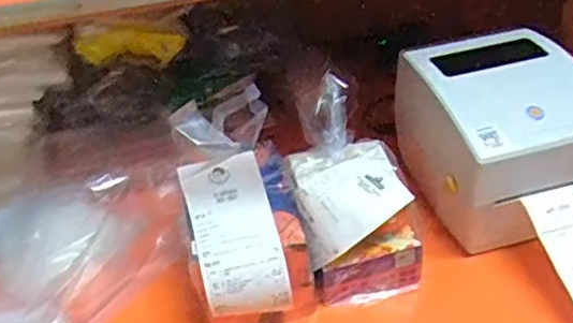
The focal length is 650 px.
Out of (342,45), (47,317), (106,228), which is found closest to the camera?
(47,317)

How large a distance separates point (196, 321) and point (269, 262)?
0.399ft

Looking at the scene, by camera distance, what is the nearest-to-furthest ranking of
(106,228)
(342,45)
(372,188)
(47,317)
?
(47,317) → (372,188) → (106,228) → (342,45)

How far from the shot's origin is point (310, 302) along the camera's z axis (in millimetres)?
690

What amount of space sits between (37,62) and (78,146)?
125 mm

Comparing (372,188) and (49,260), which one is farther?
(49,260)

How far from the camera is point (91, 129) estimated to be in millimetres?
882

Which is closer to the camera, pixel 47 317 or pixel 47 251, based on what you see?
pixel 47 317

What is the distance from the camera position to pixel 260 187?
64.8 centimetres

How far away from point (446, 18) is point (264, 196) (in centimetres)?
32.1

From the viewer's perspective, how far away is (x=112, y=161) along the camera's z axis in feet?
2.938

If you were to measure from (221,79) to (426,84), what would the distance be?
0.297 meters

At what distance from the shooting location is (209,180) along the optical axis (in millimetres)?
651

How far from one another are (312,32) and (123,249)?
369mm

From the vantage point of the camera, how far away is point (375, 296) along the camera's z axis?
2.342 ft

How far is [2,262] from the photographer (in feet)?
2.536

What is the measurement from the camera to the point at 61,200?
0.806 m

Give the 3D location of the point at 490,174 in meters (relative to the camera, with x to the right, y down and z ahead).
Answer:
(0.214, 0.013, 0.686)

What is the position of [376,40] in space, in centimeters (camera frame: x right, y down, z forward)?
(11.5, -15.6, 84.3)

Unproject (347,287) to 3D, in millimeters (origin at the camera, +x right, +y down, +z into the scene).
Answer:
(64, 133, 692)

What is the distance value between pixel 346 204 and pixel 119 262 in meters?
0.278

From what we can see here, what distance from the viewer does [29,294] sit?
745mm
